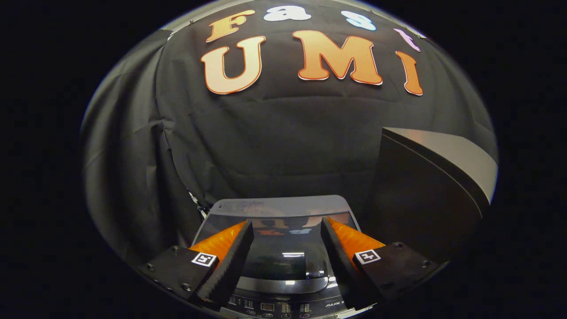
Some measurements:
Question: How far away does the surface at x=259, y=161 sit from the point where this was shot in centimeters? Round it. Say it as you would aloud.
Answer: sixty-four centimetres

Question: Compute the depth of the surface at x=288, y=160 in camera coordinates. Use centimeters. Round it. Say it as you would aloud.
Answer: sixty-three centimetres

Question: please estimate depth for the surface at x=172, y=205
Use centimeters. Round it. Say it as you would aloud.
Answer: fifty-three centimetres

Question: What's the distance from my viewpoint to the surface at x=249, y=135 in centimeters? Round it. Say it as you would aloud.
Answer: fifty-nine centimetres

Question: How far do you reckon the surface at x=249, y=135 is from the surface at x=195, y=73 in centimeters? Round it. Say it as you would aloud.
Answer: fifty centimetres

